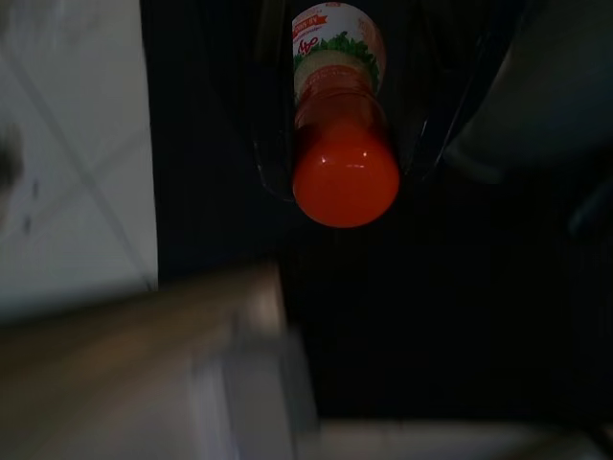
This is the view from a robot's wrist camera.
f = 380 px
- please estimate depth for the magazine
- I don't see the magazine anywhere in the frame.
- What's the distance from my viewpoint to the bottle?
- The bottle sits about 105 mm away.
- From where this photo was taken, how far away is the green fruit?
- No green fruit in view, so I can't say.
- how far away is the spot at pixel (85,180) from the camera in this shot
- It's about 745 mm away.
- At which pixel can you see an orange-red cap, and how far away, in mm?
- (344,177), 81 mm
